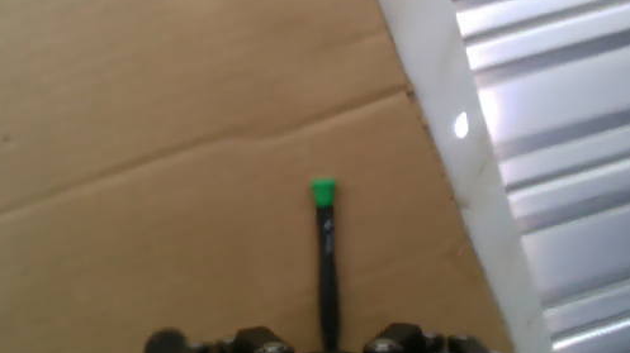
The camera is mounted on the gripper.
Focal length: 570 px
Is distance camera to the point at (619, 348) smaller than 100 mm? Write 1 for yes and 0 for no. 0
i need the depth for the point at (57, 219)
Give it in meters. Roughly 0.275 m.
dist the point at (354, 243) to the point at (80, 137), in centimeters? Around 13.9 cm.
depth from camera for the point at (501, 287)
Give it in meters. The point at (501, 287) sits about 0.286 m away.
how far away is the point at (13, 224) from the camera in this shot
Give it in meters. Approximately 0.275 m.
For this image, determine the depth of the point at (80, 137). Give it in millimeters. Maybe 275 mm.
